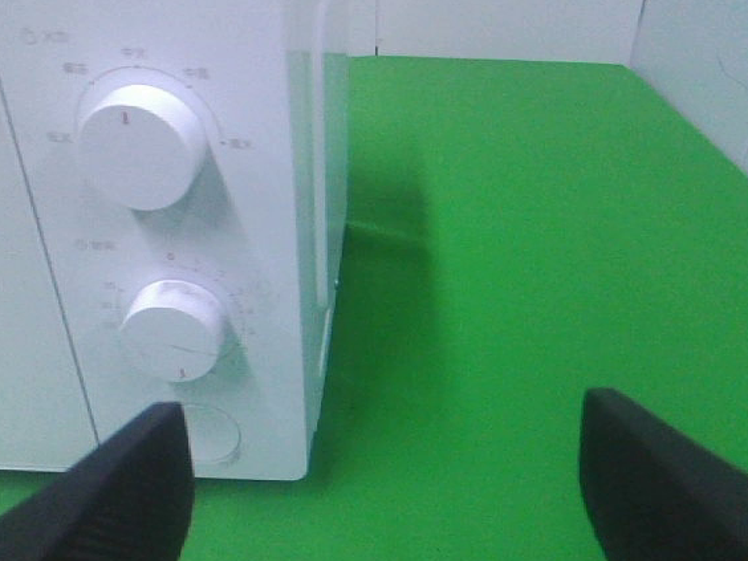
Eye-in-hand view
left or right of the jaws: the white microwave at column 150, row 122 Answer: Left
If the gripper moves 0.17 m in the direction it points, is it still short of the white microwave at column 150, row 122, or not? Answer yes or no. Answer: No
